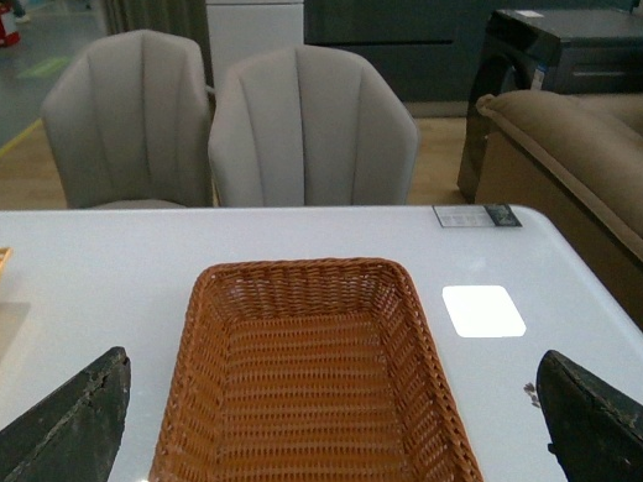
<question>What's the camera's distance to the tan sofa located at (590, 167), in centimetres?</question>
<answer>120.4</answer>
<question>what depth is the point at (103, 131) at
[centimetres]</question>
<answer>137.0</answer>
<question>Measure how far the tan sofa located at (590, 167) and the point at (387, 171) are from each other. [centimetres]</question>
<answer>50.3</answer>
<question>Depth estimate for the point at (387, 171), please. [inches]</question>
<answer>43.5</answer>
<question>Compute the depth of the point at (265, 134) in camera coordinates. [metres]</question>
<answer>1.111</answer>
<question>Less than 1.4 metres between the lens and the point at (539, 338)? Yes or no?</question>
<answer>Yes.</answer>
